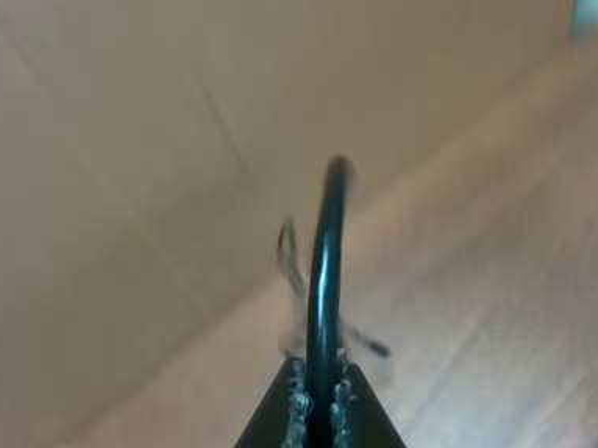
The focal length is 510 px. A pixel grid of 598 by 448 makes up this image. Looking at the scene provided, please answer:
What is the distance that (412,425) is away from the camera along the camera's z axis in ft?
1.894

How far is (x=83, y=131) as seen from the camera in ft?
1.590

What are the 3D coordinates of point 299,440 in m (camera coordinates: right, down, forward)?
(0.000, 0.028, 0.067)

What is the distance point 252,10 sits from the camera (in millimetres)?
514

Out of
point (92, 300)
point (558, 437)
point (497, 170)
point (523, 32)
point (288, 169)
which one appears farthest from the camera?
point (523, 32)

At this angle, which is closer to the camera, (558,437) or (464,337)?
(558,437)

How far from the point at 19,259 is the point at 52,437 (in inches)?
11.43

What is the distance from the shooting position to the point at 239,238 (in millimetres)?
684

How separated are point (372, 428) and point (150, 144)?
504 mm

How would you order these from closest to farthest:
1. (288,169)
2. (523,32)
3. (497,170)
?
1. (288,169)
2. (497,170)
3. (523,32)

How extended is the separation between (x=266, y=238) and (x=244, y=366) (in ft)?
0.566

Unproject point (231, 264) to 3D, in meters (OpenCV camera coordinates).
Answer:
(-0.090, 0.055, 0.701)

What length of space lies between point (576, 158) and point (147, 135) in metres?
0.610

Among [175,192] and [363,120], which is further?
[363,120]

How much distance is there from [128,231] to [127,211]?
2.7 centimetres

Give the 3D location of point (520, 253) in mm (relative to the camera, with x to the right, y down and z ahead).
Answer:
(299, 40, 667)

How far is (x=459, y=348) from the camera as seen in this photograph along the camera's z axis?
614 mm

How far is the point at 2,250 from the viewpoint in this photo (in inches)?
19.74

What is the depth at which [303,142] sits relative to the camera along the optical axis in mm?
659

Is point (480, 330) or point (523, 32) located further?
point (523, 32)

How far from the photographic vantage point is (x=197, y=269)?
66.8cm

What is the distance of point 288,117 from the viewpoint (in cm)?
62.0

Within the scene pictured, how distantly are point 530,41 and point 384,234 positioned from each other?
0.438 m
